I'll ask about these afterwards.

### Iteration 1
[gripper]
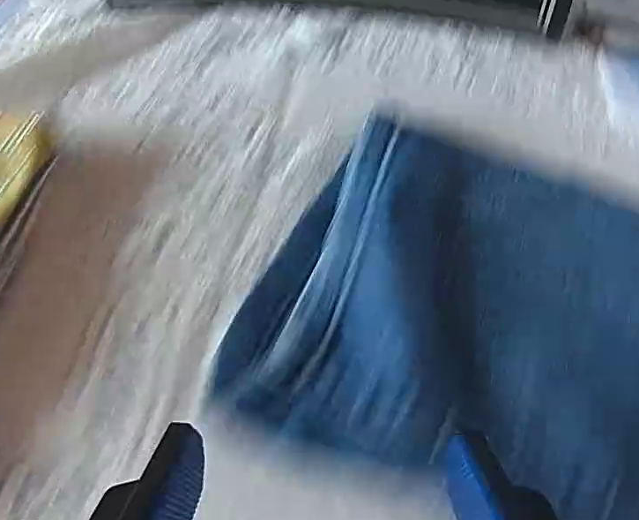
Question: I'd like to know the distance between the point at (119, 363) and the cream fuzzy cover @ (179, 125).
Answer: The segment joining the point at (119, 363) and the cream fuzzy cover @ (179, 125) has a length of 12 centimeters.


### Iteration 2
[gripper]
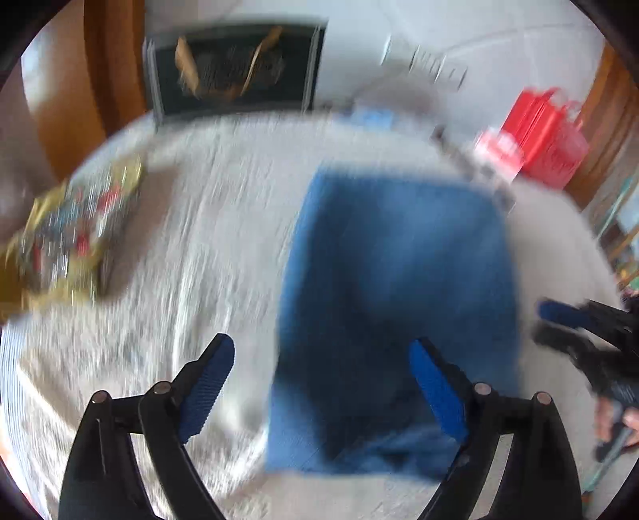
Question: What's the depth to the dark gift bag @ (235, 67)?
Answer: Seen from the camera, the dark gift bag @ (235, 67) lies at a depth of 25 centimeters.

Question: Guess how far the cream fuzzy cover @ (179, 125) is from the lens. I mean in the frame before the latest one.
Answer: The distance between the lens and the cream fuzzy cover @ (179, 125) is 23 centimeters.

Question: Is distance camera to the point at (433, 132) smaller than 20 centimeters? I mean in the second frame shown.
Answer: No.

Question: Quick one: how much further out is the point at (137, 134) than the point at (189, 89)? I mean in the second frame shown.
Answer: The camera's distance to the point at (137, 134) is greater than its distance to the point at (189, 89) by 4 centimeters.

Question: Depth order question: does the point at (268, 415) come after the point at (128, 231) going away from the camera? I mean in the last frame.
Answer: No.

